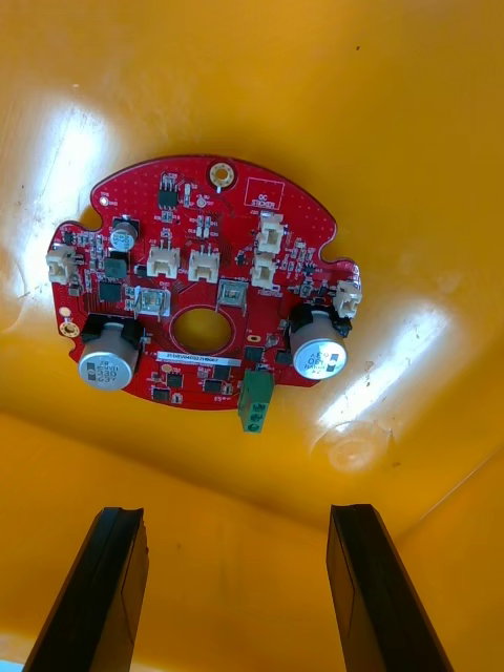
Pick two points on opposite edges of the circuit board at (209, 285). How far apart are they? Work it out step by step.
Real size ≈ 7.0 cm
Opposite edges: (66, 221), (288, 321)
Size in the image = √((288 - 66)² + (321 - 221)²) = 243 px
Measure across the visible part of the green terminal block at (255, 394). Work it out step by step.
Real size ≈ 2.1 cm
Opposite edges: (248, 432), (261, 370)
Size in the image = √((261 - 248)² + (432 - 370)²) = 63 px
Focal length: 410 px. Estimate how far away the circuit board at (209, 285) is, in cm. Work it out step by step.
Depth = focal length · real size / size in the image = 410 · 7.0 / 243 = 11.8 cm
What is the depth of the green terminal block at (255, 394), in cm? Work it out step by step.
Depth = focal length · real size / size in the image = 410 · 2.1 / 63 = 13.7 cm
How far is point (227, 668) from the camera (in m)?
0.129
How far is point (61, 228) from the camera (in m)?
0.111
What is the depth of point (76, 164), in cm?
11.6
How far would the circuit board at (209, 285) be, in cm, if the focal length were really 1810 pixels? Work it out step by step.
Depth = focal length · real size / size in the image = 1810 · 7.0 / 243 = 52.1 cm
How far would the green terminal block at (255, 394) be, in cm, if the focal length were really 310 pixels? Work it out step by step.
Depth = focal length · real size / size in the image = 310 · 2.1 / 63 = 10.3 cm
